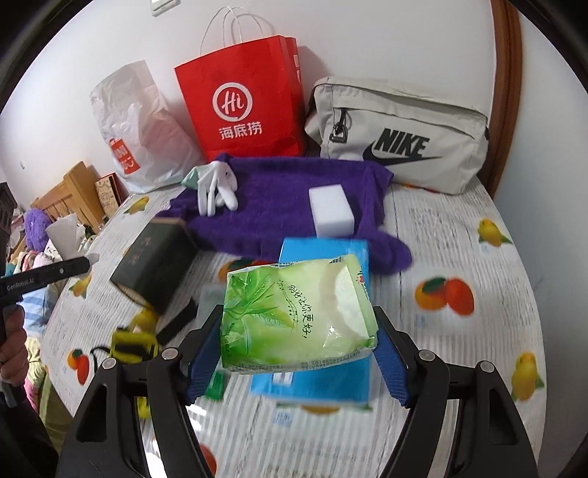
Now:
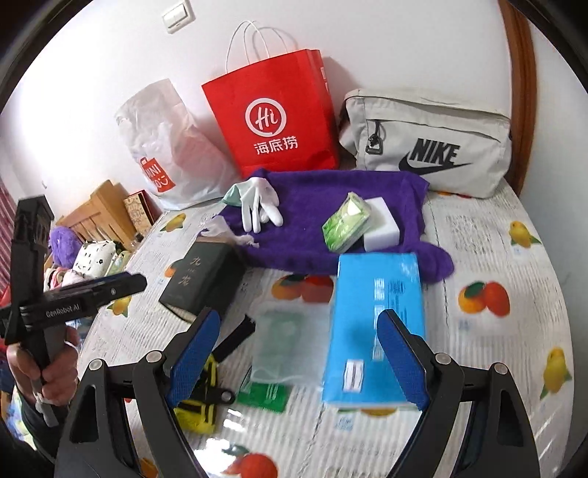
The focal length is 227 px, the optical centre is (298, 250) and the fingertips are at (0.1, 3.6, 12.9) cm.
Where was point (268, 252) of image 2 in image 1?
[219, 236]
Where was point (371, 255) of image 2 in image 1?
[317, 240]
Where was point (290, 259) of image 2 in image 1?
[241, 243]
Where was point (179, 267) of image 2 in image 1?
[132, 247]
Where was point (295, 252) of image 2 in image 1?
[247, 237]
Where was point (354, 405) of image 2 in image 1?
[294, 400]
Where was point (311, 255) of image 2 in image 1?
[262, 240]
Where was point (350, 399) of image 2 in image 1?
[290, 393]
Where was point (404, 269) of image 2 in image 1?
[351, 256]
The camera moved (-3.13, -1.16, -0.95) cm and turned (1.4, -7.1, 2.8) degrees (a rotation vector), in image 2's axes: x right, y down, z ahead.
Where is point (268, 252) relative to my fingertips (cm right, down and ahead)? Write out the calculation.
Same point in image 1: (219, 236)
Lens distortion: too large to triangulate
Depth ~ 30.7 cm
Right of the camera = (x - centre x) * depth / focal length = (268 - 298) * 30.7 / 227 = -4.1 cm
Down from the camera = (y - centre y) * depth / focal length = (252 - 250) * 30.7 / 227 = 0.3 cm
Offset = (right, down, depth) - fingertips = (-4.1, 0.3, 30.7) - (0.1, 3.6, 12.9) = (-4.2, -3.3, 17.8) cm
Between the fingers? no
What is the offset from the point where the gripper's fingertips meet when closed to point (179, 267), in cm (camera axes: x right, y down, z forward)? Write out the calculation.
Same point in image 1: (132, 247)
Lens distortion: too large to triangulate
Depth ~ 29.1 cm
Right of the camera ~ -16.9 cm
Down from the camera ~ 2.4 cm
Offset = (right, down, depth) - fingertips = (-16.9, 2.4, 29.1) - (0.1, 3.6, 12.9) = (-17.0, -1.2, 16.2) cm
Between the fingers? no
